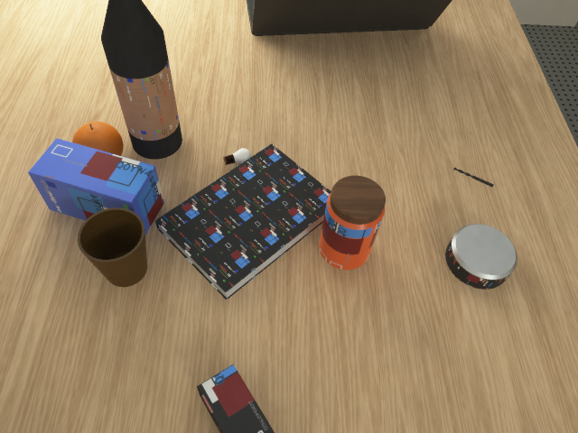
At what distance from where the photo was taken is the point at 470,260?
62.7 cm

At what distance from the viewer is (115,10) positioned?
567 millimetres

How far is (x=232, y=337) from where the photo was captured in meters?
0.588

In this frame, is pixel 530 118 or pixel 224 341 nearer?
pixel 224 341

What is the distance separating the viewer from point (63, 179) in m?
0.611

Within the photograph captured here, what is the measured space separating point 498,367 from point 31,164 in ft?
2.263

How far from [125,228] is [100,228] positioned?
2.9 centimetres

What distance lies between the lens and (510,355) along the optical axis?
593 millimetres

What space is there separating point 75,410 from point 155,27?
449mm

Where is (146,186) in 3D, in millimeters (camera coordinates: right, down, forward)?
(-180, -38, 625)

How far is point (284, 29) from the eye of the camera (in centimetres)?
92.0

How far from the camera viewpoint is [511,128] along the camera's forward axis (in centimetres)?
82.2

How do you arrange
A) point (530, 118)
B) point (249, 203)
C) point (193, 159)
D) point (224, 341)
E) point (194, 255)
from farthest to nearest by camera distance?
point (530, 118)
point (193, 159)
point (249, 203)
point (194, 255)
point (224, 341)

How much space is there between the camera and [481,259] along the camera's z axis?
62.9 centimetres

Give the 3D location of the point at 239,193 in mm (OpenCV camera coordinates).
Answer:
(-68, -32, 687)

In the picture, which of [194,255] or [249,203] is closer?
[194,255]

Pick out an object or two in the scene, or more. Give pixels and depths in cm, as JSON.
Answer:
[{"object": "bulb", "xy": [237, 157], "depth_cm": 72.9}, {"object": "cup", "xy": [116, 242], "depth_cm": 62.5}, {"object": "can", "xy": [480, 256], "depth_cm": 63.1}, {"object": "book", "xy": [246, 219], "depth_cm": 66.2}]

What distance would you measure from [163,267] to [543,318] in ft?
1.594
